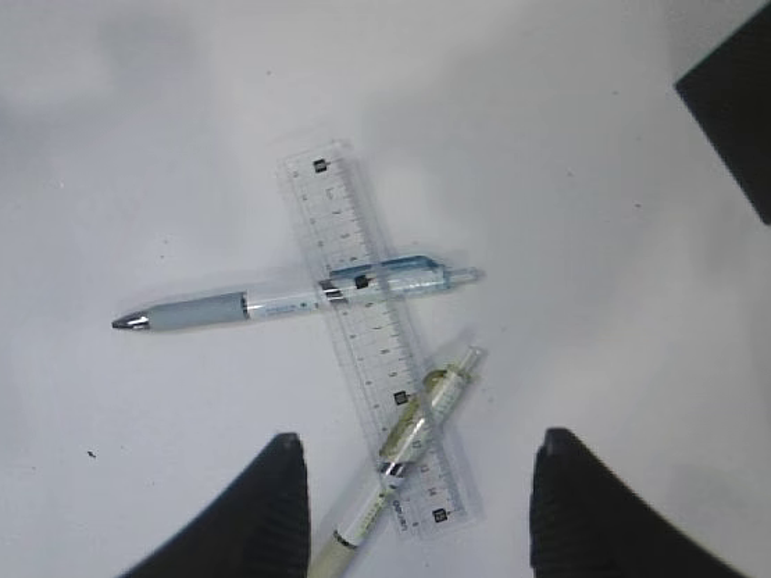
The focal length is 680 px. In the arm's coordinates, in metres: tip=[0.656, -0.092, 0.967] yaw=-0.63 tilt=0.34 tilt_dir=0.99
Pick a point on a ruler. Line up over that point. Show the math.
Ruler: pixel (372, 327)
Going straight down, the gripper lands at: (416, 330)
Gap right in the image ≈ -0.018 m
Gap up in the image ≈ 0.001 m
Image right, in the arm's axes = (cos(yaw), sin(yaw)) = (cos(-0.63), sin(-0.63)) = (0.808, -0.589)
Image up, in the arm's axes = (-sin(yaw), cos(yaw)) = (0.589, 0.808)
Move = gap right * image right + gap up * image up = -0.018 * (0.808, -0.589) + 0.001 * (0.589, 0.808) = (-0.014, 0.011) m
New position = tip + move = (0.656, -0.092) + (-0.014, 0.011) = (0.642, -0.081) m
Distance to move = sqrt((-0.014)^2 + 0.011^2) = 0.018 m
Already lined up (within 0.02 m)? 0.018 < 0.02, so yes
